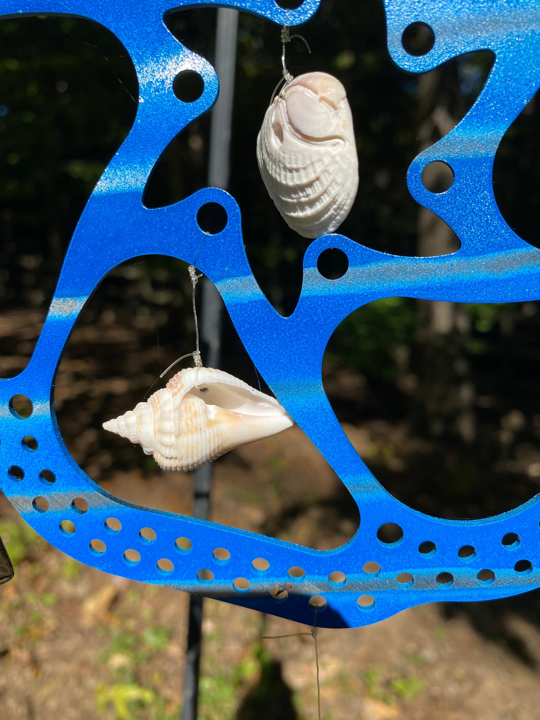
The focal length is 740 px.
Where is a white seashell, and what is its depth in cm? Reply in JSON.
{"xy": [199, 419], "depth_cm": 20.5}
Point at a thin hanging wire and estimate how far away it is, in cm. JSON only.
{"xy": [196, 327], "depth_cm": 20.4}
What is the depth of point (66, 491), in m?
0.215
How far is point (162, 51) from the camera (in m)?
0.190
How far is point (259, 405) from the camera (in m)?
0.216
